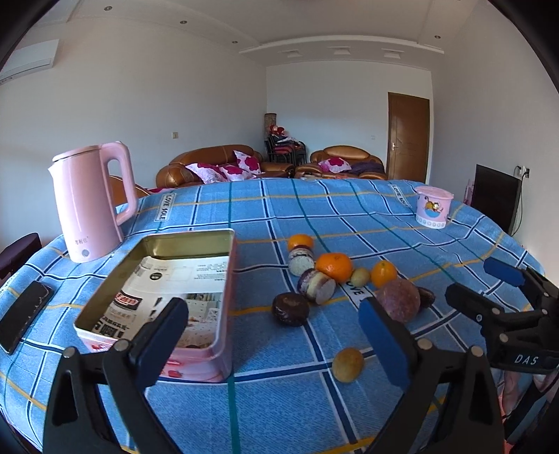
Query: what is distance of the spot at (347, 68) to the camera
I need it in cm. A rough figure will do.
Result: approx. 331 centimeters
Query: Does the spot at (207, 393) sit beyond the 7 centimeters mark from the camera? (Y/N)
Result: Y
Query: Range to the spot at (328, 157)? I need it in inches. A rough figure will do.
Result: approx. 147 inches
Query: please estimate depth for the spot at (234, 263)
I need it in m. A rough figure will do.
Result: approx. 0.25 meters
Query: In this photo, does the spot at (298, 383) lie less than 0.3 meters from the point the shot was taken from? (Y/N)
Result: Y
